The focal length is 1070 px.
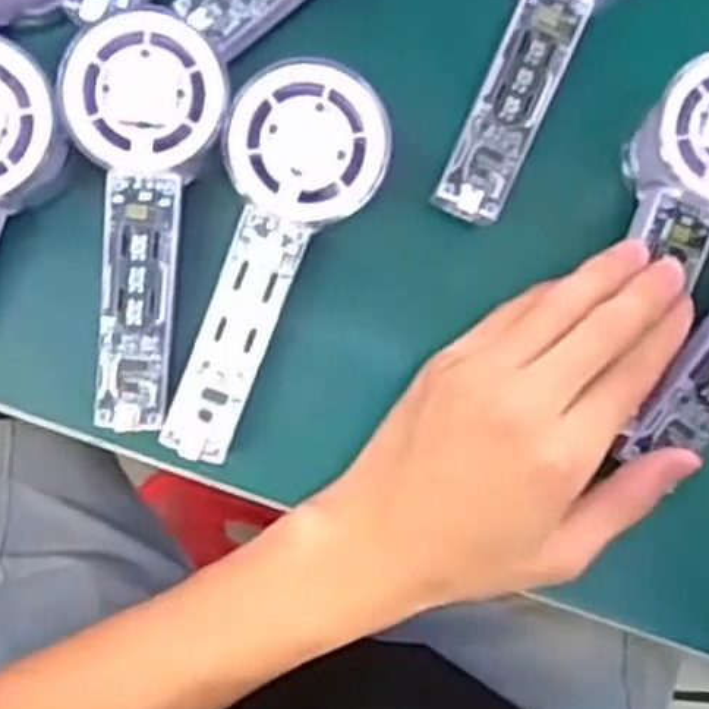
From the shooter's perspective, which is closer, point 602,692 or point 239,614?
point 239,614

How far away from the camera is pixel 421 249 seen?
0.467 m

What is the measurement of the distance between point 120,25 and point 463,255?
0.175 metres

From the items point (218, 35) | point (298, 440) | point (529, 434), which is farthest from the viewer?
point (298, 440)

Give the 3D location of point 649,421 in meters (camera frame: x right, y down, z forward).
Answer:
(0.114, 0.026, 0.412)

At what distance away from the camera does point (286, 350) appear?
0.468 meters

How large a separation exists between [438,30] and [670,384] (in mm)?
180

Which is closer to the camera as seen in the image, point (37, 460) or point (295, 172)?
point (295, 172)

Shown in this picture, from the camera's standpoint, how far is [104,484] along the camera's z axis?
602mm

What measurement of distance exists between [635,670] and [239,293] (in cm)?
35.5

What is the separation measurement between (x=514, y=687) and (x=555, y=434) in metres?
0.287

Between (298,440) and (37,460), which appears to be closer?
(298,440)

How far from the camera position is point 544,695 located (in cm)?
60.3

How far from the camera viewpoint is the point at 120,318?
392 millimetres

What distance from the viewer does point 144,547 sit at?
59.6cm

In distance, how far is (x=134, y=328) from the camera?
393 millimetres

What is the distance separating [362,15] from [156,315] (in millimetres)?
159

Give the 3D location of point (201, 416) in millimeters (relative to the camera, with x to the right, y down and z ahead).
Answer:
(-56, 23, 394)

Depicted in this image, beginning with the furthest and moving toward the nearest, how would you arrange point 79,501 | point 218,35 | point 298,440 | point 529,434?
1. point 79,501
2. point 298,440
3. point 218,35
4. point 529,434

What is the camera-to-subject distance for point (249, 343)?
1.291 feet

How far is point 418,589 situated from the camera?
0.384m

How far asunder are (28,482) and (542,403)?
1.101 ft

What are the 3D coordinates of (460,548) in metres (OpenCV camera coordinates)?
(0.037, 0.068, 0.377)
